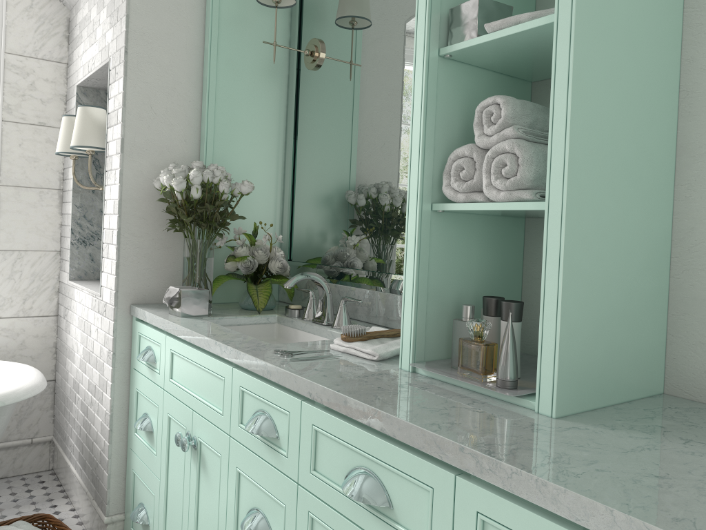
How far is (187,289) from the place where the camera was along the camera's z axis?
2.49 meters

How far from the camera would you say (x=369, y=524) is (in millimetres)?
1298

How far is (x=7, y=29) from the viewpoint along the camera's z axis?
344 centimetres

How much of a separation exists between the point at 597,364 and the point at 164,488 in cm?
172

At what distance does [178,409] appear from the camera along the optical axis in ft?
7.28

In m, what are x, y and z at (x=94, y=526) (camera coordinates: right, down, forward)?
(-1.21, 1.34, 2.86)

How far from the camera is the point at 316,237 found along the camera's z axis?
2.83 m

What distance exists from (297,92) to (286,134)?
0.21 meters

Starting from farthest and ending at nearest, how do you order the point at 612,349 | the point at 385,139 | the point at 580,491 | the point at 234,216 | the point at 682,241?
the point at 234,216
the point at 385,139
the point at 682,241
the point at 612,349
the point at 580,491

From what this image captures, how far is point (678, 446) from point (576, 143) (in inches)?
24.1

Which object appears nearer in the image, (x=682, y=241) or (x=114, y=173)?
(x=682, y=241)

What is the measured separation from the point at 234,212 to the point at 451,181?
133 cm

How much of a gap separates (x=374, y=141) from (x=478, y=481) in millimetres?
1648

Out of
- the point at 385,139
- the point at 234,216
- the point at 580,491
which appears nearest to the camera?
the point at 580,491

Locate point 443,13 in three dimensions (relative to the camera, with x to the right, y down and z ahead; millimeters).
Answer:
(244, -608, 1646)

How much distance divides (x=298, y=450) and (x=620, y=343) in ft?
2.68

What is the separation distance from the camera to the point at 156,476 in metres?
2.39

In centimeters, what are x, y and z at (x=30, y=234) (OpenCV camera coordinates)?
(-187, -3, 355)

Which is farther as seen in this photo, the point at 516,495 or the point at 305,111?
the point at 305,111

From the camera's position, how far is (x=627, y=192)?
4.57 feet

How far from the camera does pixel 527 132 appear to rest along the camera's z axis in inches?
58.4

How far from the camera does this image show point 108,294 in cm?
275

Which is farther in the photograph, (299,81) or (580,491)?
(299,81)
